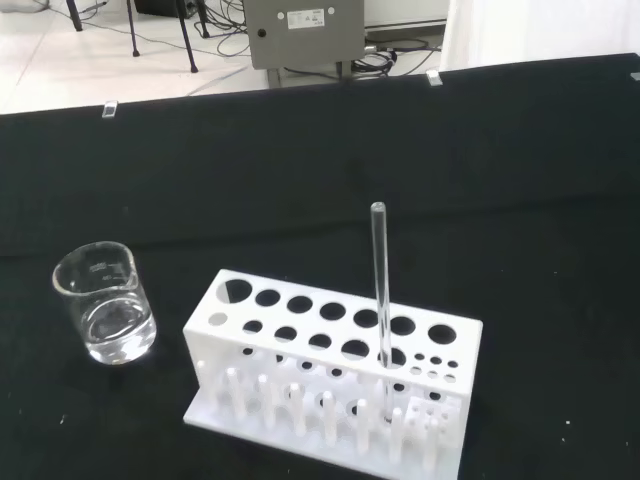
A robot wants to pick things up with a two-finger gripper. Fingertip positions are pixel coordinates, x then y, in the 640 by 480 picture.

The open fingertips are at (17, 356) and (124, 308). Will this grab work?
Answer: No

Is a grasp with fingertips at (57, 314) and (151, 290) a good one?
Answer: Yes

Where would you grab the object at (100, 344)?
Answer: [[51, 310], [150, 271]]

